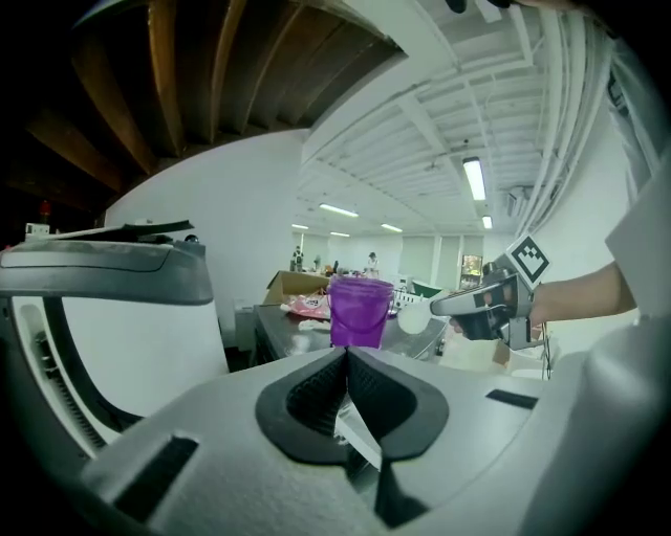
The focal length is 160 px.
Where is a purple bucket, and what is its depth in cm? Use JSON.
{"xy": [360, 302], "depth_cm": 32.5}
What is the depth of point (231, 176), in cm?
108.0
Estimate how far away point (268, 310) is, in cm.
56.3
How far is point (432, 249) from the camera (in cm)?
502.9
